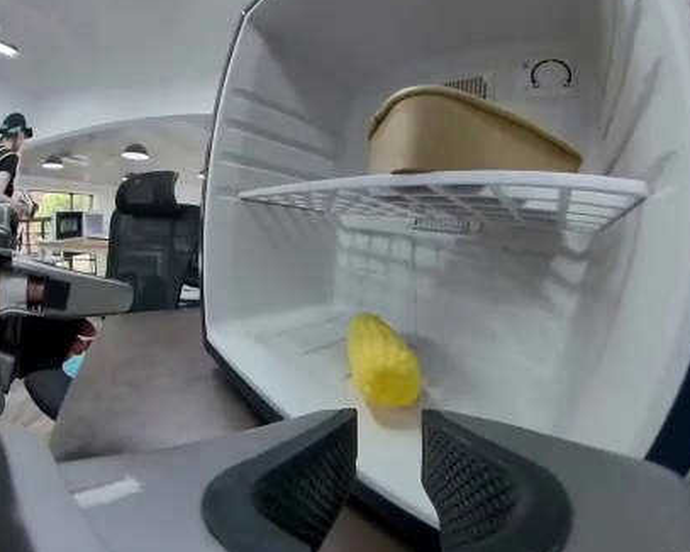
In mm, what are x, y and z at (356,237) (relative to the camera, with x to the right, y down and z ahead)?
(18, -60, 398)

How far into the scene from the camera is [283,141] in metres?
0.32

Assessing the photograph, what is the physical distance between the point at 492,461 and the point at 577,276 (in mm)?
235

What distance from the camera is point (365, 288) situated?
0.39 m

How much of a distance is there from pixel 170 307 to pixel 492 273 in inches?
40.84

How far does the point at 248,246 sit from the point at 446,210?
0.24 meters

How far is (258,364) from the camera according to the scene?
0.822 feet

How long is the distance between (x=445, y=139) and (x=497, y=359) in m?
0.24

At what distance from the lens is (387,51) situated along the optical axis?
0.27 meters

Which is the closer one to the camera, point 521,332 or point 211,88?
point 521,332

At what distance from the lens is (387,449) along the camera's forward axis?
147 millimetres

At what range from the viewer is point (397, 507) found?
113 mm

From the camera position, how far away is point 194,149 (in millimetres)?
3813

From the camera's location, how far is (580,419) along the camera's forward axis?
9.7 centimetres

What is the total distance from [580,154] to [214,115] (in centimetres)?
37.3

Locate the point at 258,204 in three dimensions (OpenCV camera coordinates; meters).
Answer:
(-0.112, -0.091, 0.322)

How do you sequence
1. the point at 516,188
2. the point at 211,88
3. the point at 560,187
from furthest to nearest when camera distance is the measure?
the point at 211,88 → the point at 516,188 → the point at 560,187

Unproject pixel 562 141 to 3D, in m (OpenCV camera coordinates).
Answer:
(0.143, -0.094, 0.123)

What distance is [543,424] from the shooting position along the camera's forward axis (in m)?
0.15

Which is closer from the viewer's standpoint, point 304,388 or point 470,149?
point 470,149

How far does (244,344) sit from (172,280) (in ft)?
2.64

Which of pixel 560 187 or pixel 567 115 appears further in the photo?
pixel 567 115

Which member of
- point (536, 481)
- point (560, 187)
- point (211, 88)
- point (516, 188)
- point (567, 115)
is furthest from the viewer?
point (211, 88)
